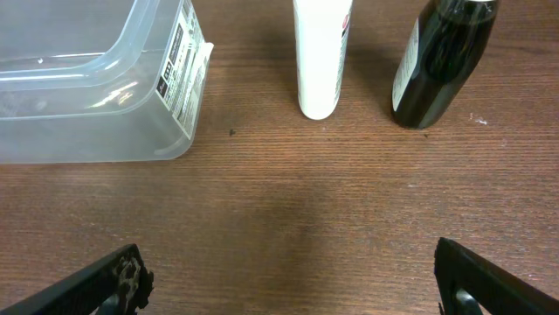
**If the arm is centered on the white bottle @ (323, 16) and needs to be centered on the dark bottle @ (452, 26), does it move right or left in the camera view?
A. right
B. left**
A

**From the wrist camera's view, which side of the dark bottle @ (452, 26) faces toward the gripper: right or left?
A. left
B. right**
A

